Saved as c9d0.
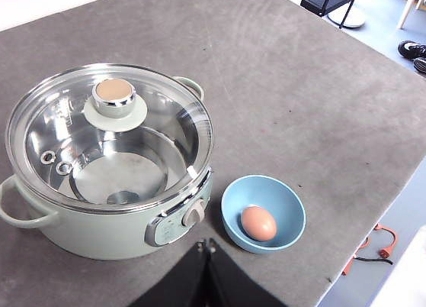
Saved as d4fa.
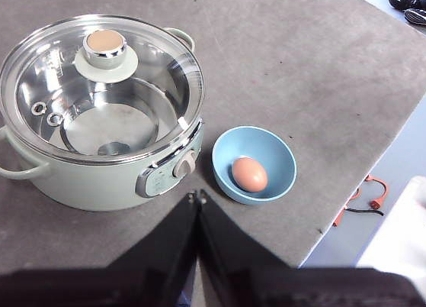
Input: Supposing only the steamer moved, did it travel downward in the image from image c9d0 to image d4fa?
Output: no
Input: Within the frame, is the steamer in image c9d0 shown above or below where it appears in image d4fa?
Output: below
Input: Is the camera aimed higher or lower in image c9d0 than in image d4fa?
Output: higher
